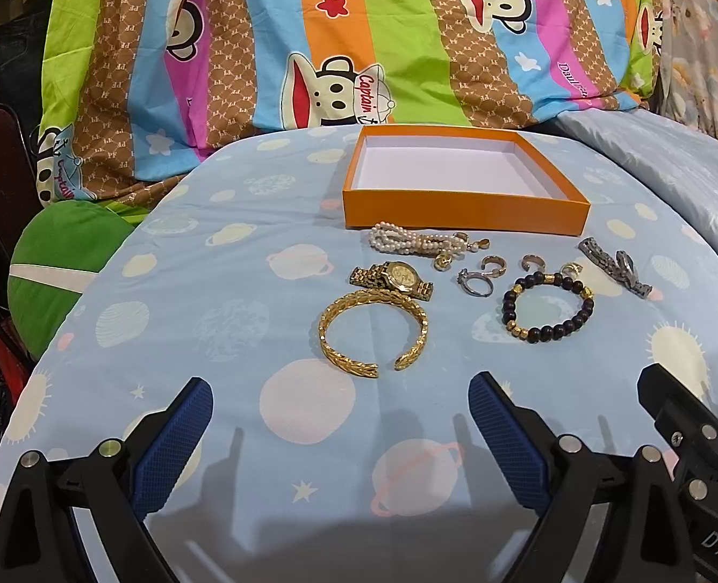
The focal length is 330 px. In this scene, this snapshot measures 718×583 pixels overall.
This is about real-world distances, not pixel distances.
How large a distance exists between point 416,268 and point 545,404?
12.3 cm

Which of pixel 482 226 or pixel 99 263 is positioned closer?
pixel 482 226

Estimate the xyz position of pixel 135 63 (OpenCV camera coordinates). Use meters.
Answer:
(-0.392, -0.408, 0.382)

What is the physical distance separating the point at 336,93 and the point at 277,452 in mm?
590

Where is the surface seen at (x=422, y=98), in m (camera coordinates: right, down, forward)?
(0.130, -0.374, 0.557)

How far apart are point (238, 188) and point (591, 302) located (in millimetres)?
352

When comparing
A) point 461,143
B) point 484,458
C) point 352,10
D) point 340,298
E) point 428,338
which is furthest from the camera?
point 352,10

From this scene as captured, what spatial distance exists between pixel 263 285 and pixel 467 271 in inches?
5.34

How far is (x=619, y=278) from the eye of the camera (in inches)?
7.67

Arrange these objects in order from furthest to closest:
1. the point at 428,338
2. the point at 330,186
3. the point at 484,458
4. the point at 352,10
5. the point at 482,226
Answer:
the point at 352,10 > the point at 330,186 > the point at 482,226 > the point at 428,338 > the point at 484,458

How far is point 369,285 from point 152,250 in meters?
0.206

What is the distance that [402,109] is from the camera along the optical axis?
0.560 metres

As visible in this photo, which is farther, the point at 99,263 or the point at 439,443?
the point at 99,263

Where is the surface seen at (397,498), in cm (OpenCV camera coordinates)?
(1.7, 8.4, 11.5)

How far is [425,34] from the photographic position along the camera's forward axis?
512mm

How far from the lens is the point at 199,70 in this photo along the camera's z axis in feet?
1.751

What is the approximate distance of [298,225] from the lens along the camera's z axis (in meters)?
0.270

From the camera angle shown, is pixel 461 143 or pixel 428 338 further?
pixel 461 143

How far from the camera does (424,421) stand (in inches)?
5.55

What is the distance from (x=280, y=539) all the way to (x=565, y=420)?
13.9cm

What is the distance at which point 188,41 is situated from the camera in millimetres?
499

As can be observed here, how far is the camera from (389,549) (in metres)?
0.099

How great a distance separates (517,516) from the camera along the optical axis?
0.102m
